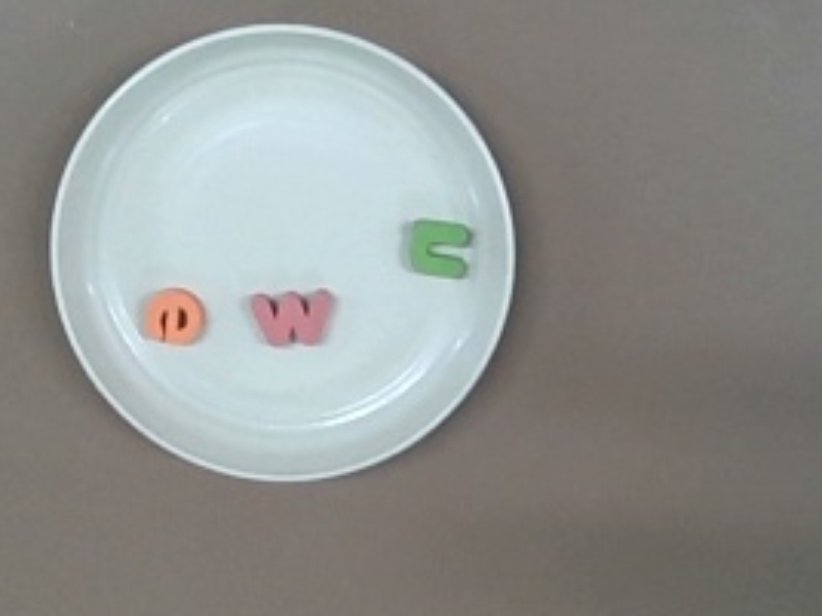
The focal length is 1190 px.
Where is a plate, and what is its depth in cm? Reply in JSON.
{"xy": [277, 163], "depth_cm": 51.7}
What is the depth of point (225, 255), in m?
0.53
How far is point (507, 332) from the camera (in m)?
0.54
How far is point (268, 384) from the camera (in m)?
0.54
